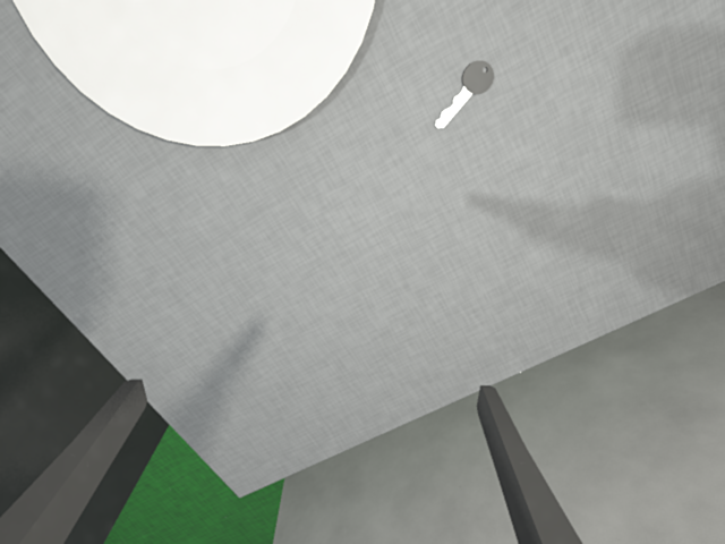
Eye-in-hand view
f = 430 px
Q: what's the real distance the key located at (470,86) to pixel (684,34)
Roughly is fine.
A: 0.16 m
Q: Is pixel (213,143) nearer to the camera than pixel (397,325), or the other way round?
A: pixel (213,143)
Q: Work out how far pixel (199,16) is from pixel (117,96). Roughly is fine.
A: 0.08 m
Q: what is distance of the key located at (470,86) to the camera
Roughly is fine.
A: 0.32 m
